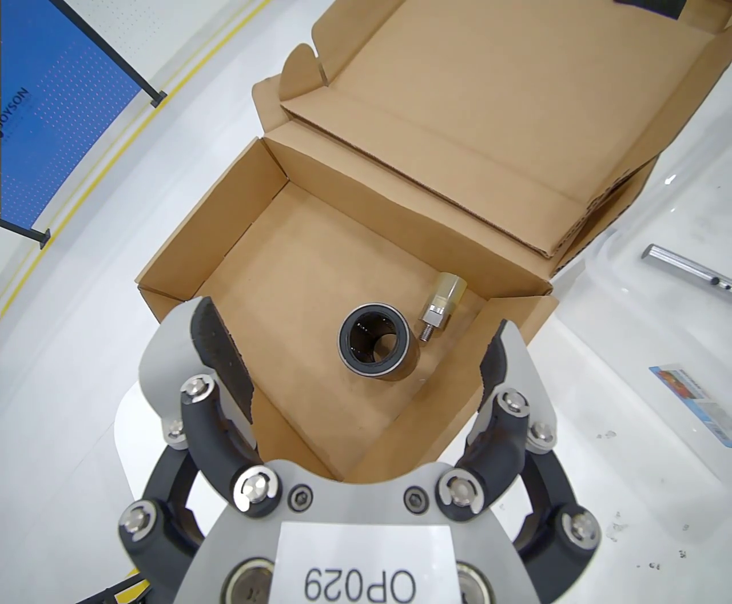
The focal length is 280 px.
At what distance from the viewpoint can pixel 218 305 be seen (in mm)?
318

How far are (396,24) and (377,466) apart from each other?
44.2cm

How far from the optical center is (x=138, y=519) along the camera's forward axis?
60mm

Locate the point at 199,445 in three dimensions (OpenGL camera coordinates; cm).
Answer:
(-3.9, -3.6, -6.9)

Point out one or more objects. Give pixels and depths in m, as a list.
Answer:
- black sleeve (373, 348): 0.246 m
- small metal fitting (440, 306): 0.223 m

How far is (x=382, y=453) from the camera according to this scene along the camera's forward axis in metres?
0.200

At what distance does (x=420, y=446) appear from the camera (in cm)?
16.2

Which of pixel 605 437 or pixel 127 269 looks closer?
pixel 605 437

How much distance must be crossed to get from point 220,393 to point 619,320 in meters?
0.273

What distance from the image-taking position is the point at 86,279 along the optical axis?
5.008 ft

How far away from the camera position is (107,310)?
140.2cm

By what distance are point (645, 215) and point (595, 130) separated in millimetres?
79

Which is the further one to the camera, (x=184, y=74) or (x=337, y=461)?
(x=184, y=74)

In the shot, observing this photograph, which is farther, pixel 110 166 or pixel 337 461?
pixel 110 166

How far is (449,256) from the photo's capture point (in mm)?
222

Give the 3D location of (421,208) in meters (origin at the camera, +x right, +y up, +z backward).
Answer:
(0.051, 0.073, -0.205)

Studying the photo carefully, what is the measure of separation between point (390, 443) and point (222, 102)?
2061 mm

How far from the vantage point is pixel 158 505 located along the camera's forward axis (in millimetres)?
64
